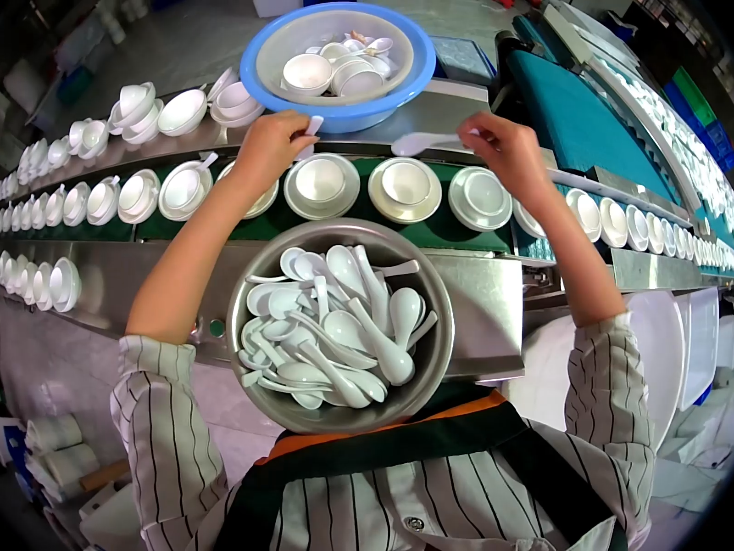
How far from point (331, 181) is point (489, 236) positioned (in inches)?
11.57

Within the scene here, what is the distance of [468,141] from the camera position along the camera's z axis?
0.917 ft

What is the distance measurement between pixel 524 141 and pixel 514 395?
113.1 cm

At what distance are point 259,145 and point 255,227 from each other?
229 millimetres

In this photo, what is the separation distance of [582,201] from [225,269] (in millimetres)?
719

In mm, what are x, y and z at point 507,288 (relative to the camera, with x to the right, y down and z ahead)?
(226, 24, 416)

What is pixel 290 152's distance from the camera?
28.3 cm

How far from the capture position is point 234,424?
119.0cm

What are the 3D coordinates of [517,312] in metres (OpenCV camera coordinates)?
(0.243, 0.062, 0.409)

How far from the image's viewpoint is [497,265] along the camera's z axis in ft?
1.383

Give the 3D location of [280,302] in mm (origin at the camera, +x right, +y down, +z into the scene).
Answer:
(-101, 32, 321)

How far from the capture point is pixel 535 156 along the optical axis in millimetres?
228

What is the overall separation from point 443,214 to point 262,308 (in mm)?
420

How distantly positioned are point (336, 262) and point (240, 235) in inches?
9.28

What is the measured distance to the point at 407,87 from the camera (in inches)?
14.06

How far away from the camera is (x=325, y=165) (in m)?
0.440

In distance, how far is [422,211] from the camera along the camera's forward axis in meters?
0.454

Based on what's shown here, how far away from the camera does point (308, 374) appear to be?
31.0 cm
